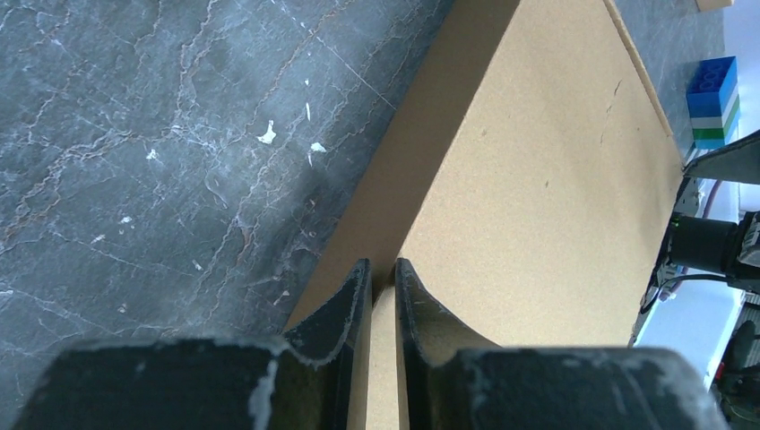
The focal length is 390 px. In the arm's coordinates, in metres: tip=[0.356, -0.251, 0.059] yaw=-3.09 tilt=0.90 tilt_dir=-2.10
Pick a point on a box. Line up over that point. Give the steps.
Box: pixel (515, 193)
Spot straight below the gripper: (318, 238)
Error right in the picture ≈ 0.080 m
Error up in the picture ≈ 0.022 m
Picture right, in the arm's axes = (cos(yaw), sin(yaw)) = (cos(-3.09), sin(-3.09)) = (-0.999, -0.052)
Picture up, in the arm's axes = (-sin(yaw), cos(yaw)) = (0.052, -0.999)
Move = error right × picture right + error up × picture up = 0.080 × (-0.999, -0.052) + 0.022 × (0.052, -0.999) = (-0.079, -0.026) m
New position = tip + move = (0.356, -0.251) + (-0.079, -0.026) = (0.277, -0.277) m
Length of the move = √((-0.079)² + (-0.026)²) = 0.083 m
Already lined up (within 0.02 m)? 0.083 ≥ 0.02, so no
